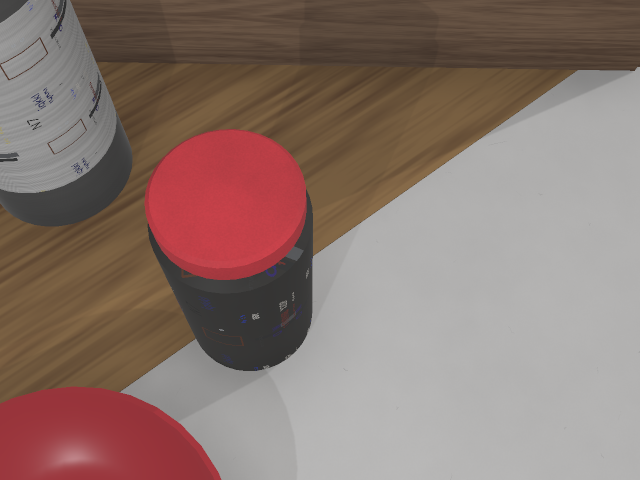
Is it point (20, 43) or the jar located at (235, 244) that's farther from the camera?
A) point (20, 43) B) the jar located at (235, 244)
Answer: A)
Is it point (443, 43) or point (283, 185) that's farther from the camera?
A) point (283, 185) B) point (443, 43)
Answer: B)
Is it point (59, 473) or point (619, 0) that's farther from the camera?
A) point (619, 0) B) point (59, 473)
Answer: A)
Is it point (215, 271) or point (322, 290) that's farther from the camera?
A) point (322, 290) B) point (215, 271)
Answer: A)
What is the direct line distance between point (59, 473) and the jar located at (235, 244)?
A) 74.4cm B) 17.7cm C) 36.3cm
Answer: B)
